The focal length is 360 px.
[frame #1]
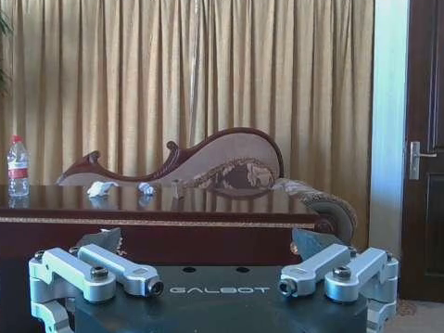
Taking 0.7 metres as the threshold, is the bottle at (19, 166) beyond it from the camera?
Yes
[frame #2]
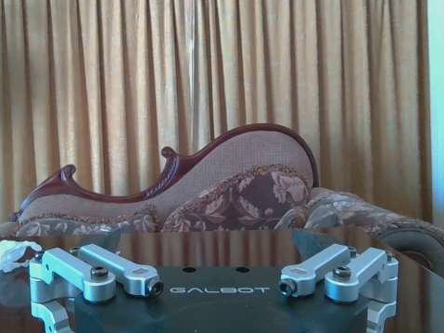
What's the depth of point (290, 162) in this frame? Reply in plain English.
The z-distance from the camera to point (290, 162) is 2.0 metres.
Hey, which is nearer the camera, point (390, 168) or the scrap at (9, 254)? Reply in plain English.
When point (390, 168) and the scrap at (9, 254) are compared by distance to the camera, the closer is the scrap at (9, 254).
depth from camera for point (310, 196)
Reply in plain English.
The depth at point (310, 196) is 1.8 metres.
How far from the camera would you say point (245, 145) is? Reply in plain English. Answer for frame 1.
From the lens, point (245, 145) is about 2.6 metres away.
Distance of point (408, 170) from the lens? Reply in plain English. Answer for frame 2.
The estimated depth of point (408, 170) from the camera is 2.7 metres.
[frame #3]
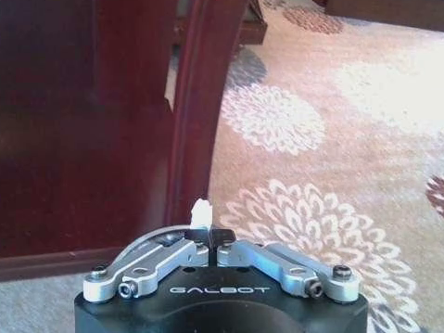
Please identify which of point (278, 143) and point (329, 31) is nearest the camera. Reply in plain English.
Point (278, 143) and point (329, 31) differ in depth, and the closer of them is point (278, 143).
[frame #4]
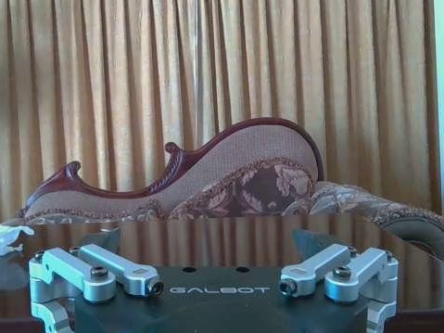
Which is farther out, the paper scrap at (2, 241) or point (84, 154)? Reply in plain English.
Seen from the camera, of the paper scrap at (2, 241) and point (84, 154) the further one is point (84, 154).
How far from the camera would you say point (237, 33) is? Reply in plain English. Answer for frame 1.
The camera is separated from point (237, 33) by 3.2 metres.
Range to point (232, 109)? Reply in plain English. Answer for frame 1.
Point (232, 109) sits 3.2 metres from the camera.
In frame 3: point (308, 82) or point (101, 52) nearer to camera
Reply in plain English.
Of point (308, 82) and point (101, 52), nearest the camera position is point (101, 52).
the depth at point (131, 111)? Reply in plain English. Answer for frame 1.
Seen from the camera, point (131, 111) lies at a depth of 3.1 metres.
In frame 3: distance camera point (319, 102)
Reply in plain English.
Relative to the camera, point (319, 102) sits at a depth of 1.2 metres.
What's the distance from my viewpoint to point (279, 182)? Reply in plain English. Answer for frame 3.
Point (279, 182) has a depth from the camera of 0.9 metres.
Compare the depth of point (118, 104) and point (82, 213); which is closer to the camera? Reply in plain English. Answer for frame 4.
Comparing how far point (118, 104) and point (82, 213) are from the camera, the nearer is point (82, 213).
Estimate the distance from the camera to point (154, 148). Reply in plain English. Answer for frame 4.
The depth at point (154, 148) is 2.5 metres.
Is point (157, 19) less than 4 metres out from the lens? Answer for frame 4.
Yes
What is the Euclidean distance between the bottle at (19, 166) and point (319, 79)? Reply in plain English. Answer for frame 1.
Between the bottle at (19, 166) and point (319, 79), the distance is 2.7 metres.
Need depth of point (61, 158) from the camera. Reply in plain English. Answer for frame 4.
Point (61, 158) is at a depth of 2.5 metres.
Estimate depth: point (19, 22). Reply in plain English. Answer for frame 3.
Relative to the camera, point (19, 22) sits at a depth of 0.7 metres.
